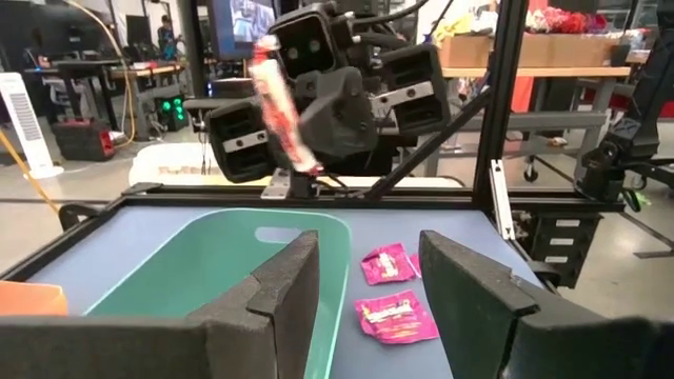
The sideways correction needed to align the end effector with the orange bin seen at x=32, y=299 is 34.2 cm left.
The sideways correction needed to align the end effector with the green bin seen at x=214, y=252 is 16.3 cm left.
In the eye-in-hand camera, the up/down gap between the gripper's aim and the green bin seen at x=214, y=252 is 15.3 cm down.
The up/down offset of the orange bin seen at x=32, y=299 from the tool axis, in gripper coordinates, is 17.7 cm down.
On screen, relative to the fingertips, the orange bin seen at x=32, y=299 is lower.
